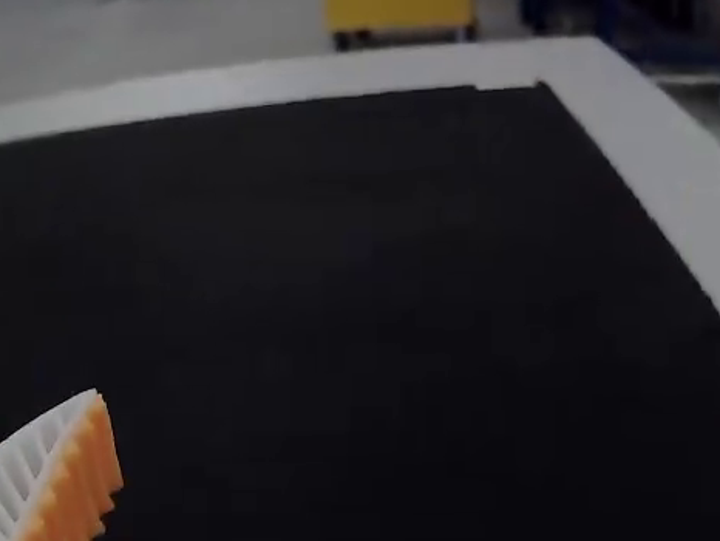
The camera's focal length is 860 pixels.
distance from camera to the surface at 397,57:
107.9cm
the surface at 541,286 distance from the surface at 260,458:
21.7cm
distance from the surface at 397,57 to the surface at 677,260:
62.6cm
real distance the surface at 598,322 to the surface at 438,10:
330.5cm
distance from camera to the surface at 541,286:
52.1cm
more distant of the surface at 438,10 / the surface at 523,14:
The surface at 523,14
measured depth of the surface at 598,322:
48.0cm
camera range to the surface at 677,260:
53.8cm
